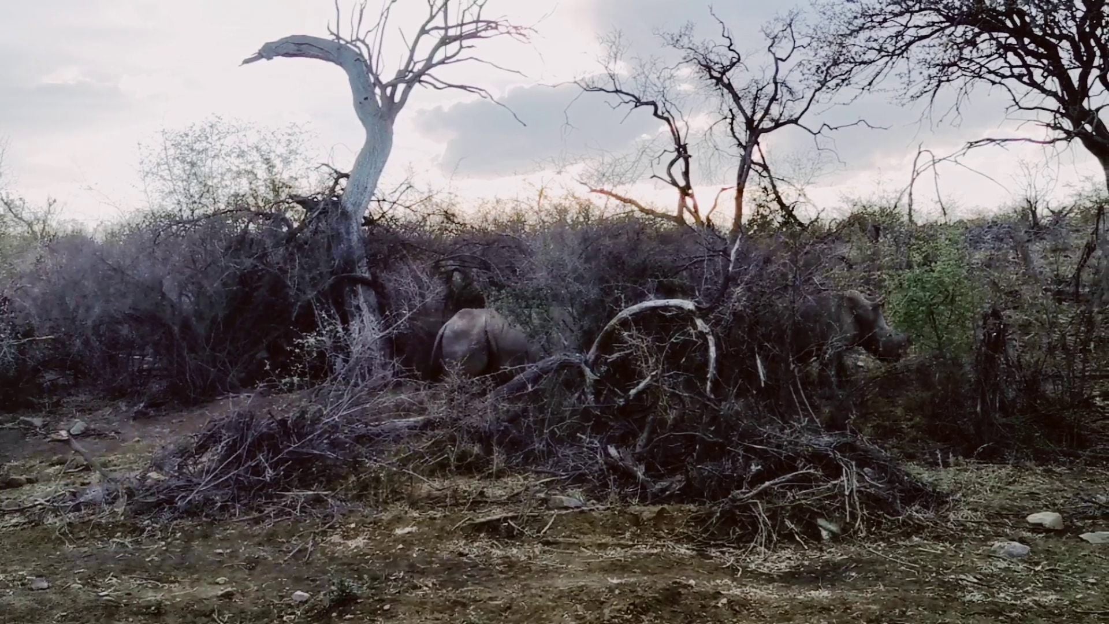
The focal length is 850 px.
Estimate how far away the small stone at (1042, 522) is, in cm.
509.0
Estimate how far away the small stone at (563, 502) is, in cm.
550.8
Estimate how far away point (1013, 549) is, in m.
4.637
